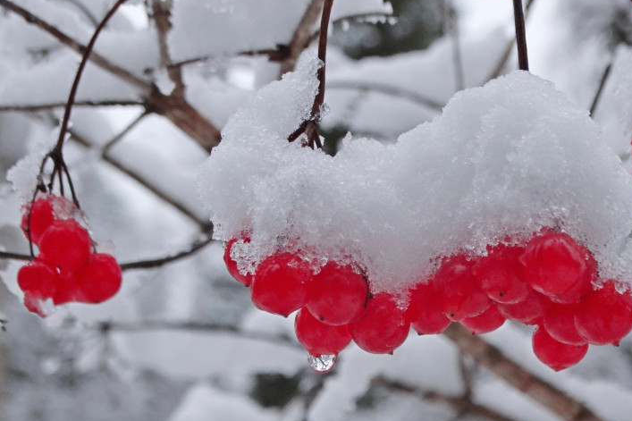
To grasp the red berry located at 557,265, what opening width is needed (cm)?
~1.0 centimetres
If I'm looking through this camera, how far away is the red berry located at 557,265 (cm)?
~10.1 centimetres
